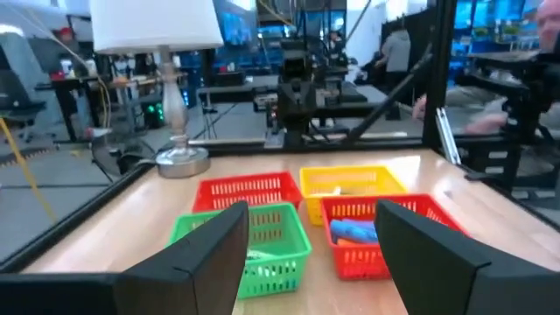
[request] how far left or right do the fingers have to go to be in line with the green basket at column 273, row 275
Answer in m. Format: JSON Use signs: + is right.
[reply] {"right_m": -0.020}
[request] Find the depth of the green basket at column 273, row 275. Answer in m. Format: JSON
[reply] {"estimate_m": 0.285}
